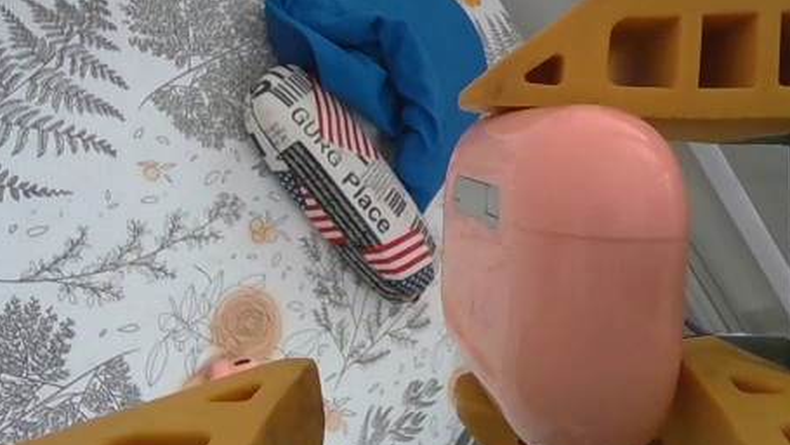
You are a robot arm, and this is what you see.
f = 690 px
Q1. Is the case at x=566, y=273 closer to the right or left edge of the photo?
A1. Right.

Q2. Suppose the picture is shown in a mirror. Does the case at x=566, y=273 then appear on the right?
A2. No.

